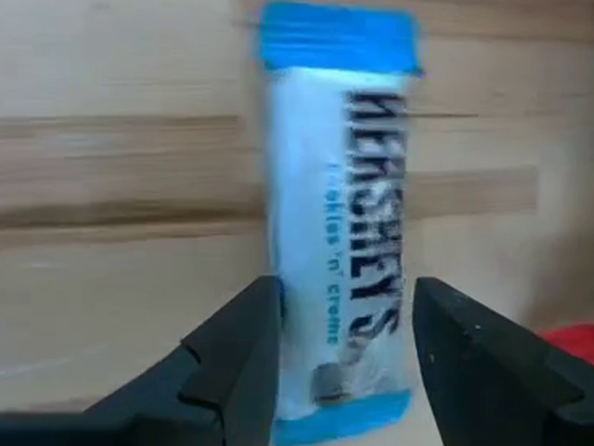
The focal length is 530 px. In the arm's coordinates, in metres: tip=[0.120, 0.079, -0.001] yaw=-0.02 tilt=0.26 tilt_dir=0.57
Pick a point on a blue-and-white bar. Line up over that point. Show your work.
Blue-and-white bar: pixel (337, 269)
Spot straight below the gripper: (362, 306)
Offset right in the picture ≈ -0.006 m
Offset up in the picture ≈ 0.009 m
Picture right, in the arm's axes = (cos(yaw), sin(yaw)) = (cos(-0.02), sin(-0.02)) = (1.000, -0.020)
Picture up, in the arm's axes = (-sin(yaw), cos(yaw)) = (0.020, 1.000)
Move = offset right × picture right + offset up × picture up = -0.006 × (1.000, -0.020) + 0.009 × (0.020, 1.000) = (-0.006, 0.009) m
Goal = tip + move = (0.120, 0.079) + (-0.006, 0.009) = (0.114, 0.088) m
Distance to move = √((-0.006)² + 0.009²) = 0.011 m
Already lined up (within 0.02 m)? 0.011 < 0.02, so yes
